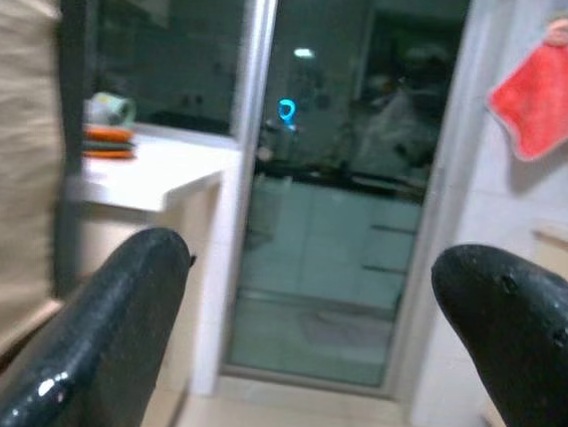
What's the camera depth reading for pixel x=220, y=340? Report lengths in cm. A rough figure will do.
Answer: 119 cm
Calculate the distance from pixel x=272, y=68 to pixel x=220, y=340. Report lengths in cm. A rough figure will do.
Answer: 78 cm
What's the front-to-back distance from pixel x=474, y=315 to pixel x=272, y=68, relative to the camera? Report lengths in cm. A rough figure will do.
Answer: 102 cm
